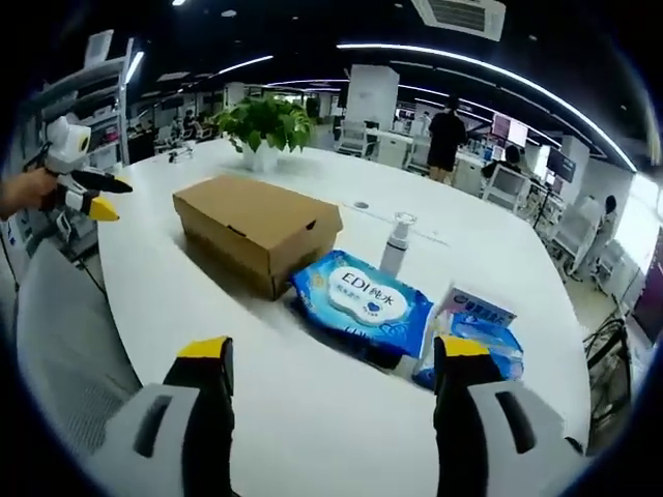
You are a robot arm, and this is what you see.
Query: The spot at (x=435, y=305) and the spot at (x=390, y=64): which one is nearer to the camera?
Result: The spot at (x=435, y=305) is nearer the lens.
Query: What depth would a depth sensor at the camera report for the spot at (x=345, y=107)? Give it in inches.
Result: Close to 197.9in.
Query: What's the straight distance from the spot at (x=435, y=305) over to the spot at (x=390, y=64)? Give it in inches.
Result: approx 235.2in
Query: Which of the spot at (x=229, y=324) and the spot at (x=471, y=100) is at the greater distance from the camera?
Result: The farther one is the spot at (x=471, y=100).
Query: Which is at a greater distance from the camera, the spot at (x=323, y=268) or the spot at (x=149, y=210)?
Result: The spot at (x=149, y=210) is the farther one.
